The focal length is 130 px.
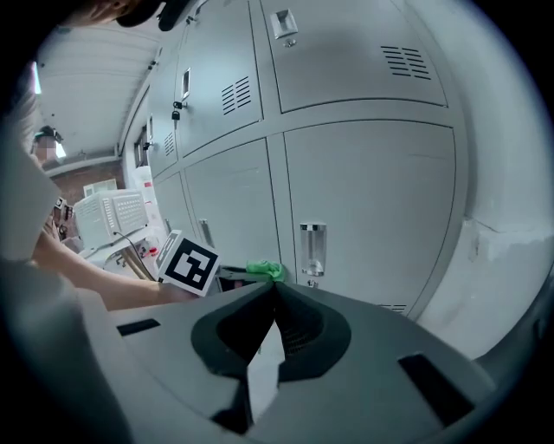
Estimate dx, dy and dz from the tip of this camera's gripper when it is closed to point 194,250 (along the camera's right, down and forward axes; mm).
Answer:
(-98, -15, 39)

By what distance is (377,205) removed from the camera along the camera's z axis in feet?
0.51

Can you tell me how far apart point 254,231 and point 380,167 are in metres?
0.24

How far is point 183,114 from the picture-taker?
0.25m

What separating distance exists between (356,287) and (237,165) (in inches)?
12.64

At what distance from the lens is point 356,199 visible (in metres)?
0.17

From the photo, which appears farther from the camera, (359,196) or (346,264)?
(346,264)

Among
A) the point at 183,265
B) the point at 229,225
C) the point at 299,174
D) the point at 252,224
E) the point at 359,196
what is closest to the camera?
the point at 183,265

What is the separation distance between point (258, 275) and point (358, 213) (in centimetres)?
19.8

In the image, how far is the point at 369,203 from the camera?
161mm

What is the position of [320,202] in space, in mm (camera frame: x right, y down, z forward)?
(65, -27, 191)

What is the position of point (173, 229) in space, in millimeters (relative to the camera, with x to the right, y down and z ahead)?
(-426, 37, 451)

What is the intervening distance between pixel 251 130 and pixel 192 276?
0.24 metres

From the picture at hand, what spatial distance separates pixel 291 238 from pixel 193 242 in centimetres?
15.7

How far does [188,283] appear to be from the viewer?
0.13 metres

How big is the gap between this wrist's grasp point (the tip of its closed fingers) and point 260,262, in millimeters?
161

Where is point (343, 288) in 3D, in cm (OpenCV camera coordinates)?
(12.6, 13.1, 21.9)

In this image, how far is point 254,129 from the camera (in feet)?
0.64

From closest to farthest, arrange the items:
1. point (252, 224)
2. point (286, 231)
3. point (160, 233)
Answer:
point (286, 231), point (252, 224), point (160, 233)

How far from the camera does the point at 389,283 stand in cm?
17.6

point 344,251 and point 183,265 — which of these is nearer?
point 183,265

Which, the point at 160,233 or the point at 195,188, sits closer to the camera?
the point at 195,188

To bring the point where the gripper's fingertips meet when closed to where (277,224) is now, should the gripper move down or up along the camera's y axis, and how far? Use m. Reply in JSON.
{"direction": "up", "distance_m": 0.046}

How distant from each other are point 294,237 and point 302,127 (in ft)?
0.58

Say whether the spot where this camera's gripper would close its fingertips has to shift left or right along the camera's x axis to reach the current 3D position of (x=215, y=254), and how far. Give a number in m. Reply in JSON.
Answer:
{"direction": "left", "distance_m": 0.075}

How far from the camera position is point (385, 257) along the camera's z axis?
0.17m

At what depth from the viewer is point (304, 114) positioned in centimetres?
15.8
